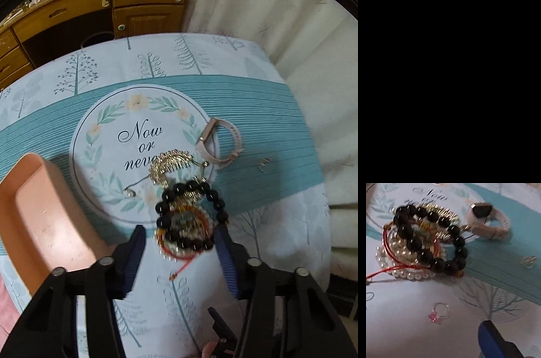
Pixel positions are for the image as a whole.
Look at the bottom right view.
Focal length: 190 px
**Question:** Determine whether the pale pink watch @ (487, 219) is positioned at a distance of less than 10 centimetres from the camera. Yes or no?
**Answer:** no

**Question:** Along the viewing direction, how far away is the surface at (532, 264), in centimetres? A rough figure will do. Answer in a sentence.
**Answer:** The surface at (532, 264) appears at a camera distance of 25 centimetres.

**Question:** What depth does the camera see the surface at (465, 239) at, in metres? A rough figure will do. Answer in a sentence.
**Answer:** The distance between the lens and the surface at (465, 239) is 0.25 metres.

